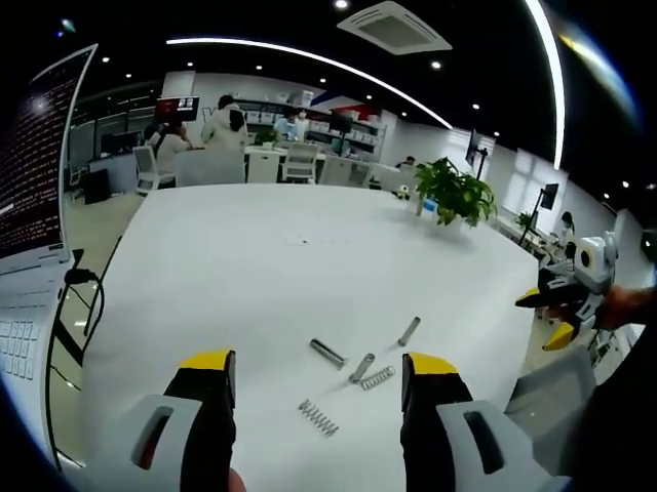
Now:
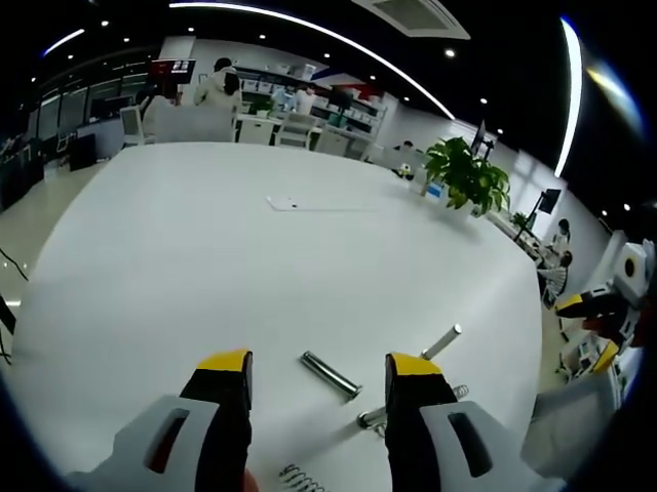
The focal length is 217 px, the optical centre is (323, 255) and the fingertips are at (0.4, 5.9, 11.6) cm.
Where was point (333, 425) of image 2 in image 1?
[332, 381]
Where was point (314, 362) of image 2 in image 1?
[319, 344]
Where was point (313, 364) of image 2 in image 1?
[318, 346]
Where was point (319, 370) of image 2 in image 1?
[322, 350]
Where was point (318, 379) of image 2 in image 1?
[321, 356]
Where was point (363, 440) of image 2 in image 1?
[353, 390]
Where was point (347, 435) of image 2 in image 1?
[341, 387]
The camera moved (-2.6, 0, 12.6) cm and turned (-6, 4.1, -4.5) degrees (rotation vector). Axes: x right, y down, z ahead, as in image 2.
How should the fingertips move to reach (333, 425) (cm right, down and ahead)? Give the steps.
Match in image 1: (332, 381)
Lens distortion: too large to triangulate
Estimated depth ~ 13.5 cm
Right of the camera ~ 0.8 cm
Down from the camera ~ 13.7 cm
Offset = (right, down, depth) - fingertips = (0.8, 13.7, 13.5) - (0.4, 5.9, 11.6) = (0.4, 7.8, 1.9) cm
Would closing now pinch that exact spot? no
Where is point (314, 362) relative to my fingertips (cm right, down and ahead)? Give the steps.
Match in image 1: (319, 344)
Lens distortion: small
Corrected for the turn = (319, 344) rotated by (6, -4.1, 4.5) degrees = (298, 318)
Shift in y = 318 - 362 = -44 px
Pixels from centre = 318 - 255 = 63 px
Depth = (focal length * move down - pixels from centre * move ahead) / shift = (217 * 0 - 63 * 12.6) / (-44) = (0 - 793.8) / (-44) = -793.8 / (-44) = 18.0 cm
Right of the camera ~ -0.8 cm
Down from the camera ~ 9.7 cm
Offset = (right, down, depth) - fingertips = (-0.8, 9.7, 18.0) - (0.4, 5.9, 11.6) = (-1.2, 3.8, 6.4) cm
Would closing now pinch that exact spot? no
